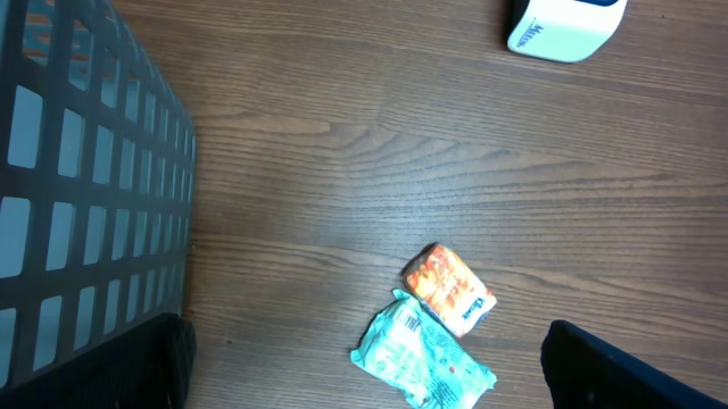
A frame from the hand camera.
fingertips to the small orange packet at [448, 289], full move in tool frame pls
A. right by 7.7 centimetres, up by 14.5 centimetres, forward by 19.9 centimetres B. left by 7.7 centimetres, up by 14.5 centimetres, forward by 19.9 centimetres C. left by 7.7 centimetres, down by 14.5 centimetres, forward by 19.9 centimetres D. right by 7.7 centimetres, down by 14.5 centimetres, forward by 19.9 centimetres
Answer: D
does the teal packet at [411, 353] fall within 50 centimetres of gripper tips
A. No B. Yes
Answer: B
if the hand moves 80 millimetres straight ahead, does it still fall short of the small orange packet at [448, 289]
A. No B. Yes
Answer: B
